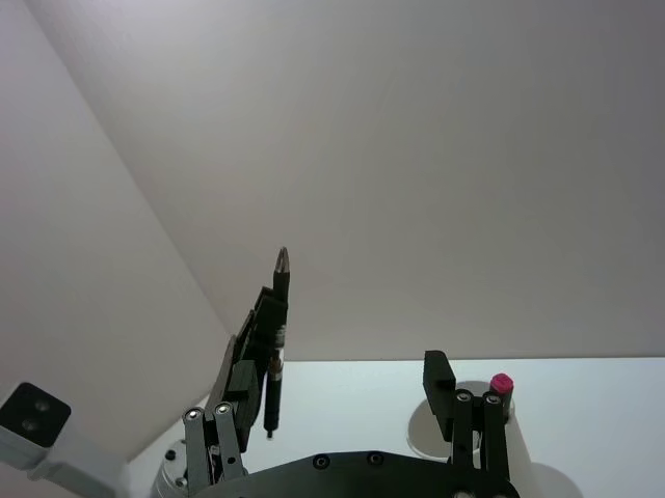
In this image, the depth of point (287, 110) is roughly 55.0 cm.
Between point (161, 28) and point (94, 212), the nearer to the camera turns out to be point (161, 28).
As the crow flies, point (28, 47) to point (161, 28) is 39.3 cm.
